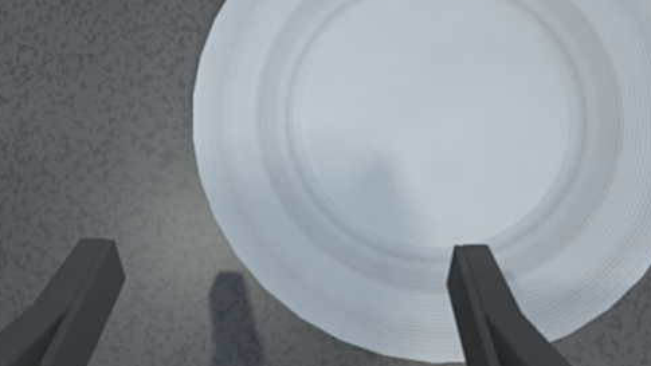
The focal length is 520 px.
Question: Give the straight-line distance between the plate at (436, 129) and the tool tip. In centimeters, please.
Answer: 9.1 cm

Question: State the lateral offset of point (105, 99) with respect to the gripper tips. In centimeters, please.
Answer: left: 7.9 cm

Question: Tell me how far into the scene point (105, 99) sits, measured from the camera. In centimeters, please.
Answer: 21.1 cm

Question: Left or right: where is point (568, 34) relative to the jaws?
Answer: right

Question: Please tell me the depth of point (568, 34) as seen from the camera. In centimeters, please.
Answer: 19.7 cm

